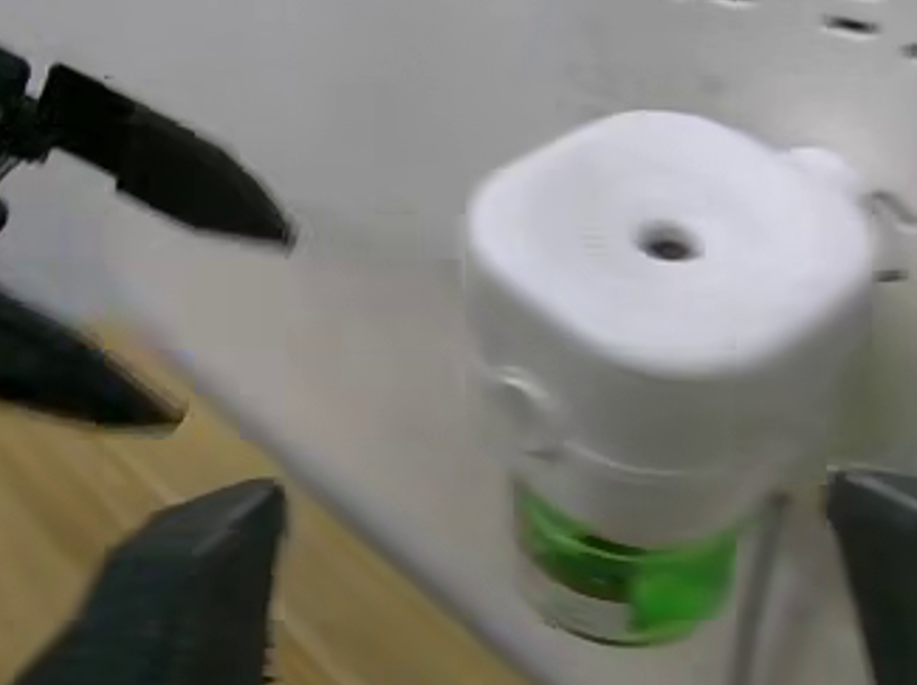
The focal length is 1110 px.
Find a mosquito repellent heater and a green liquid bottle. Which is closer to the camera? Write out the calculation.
Mosquito repellent heater: pixel (670, 280), depth ~ 16.0 cm
Green liquid bottle: pixel (599, 590), depth ~ 19.0 cm
Comparison: 16.0 < 19.0
Closer: mosquito repellent heater
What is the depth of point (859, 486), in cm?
10.0
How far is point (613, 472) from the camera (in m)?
0.17
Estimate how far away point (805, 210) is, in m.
0.17
